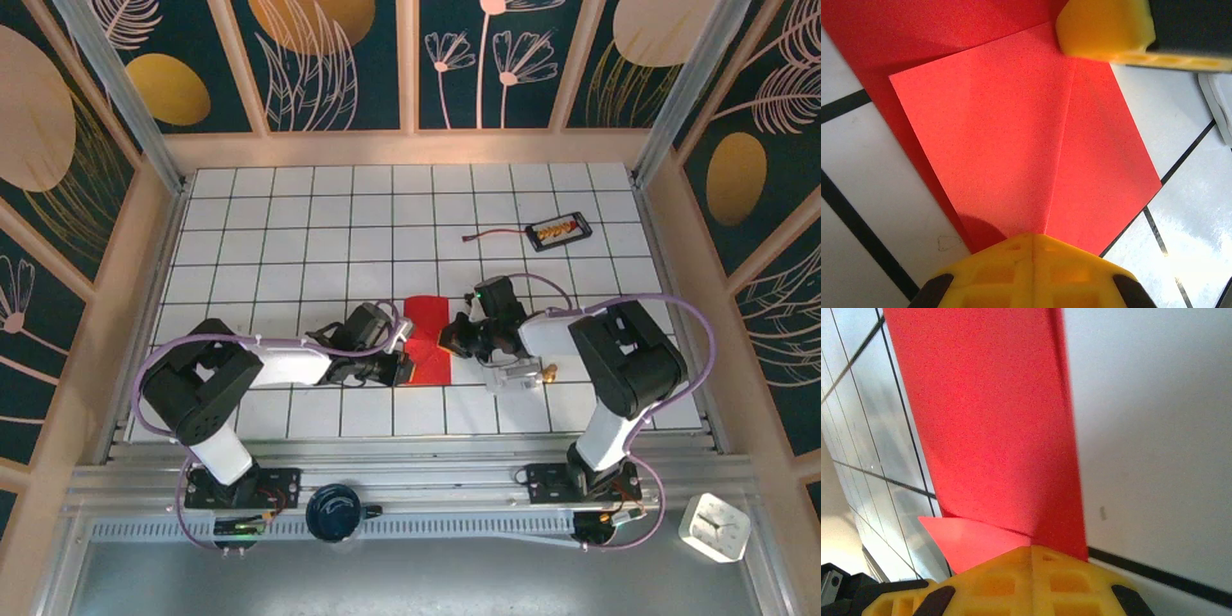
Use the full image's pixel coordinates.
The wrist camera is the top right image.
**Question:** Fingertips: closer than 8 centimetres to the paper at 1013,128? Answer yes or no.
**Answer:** yes

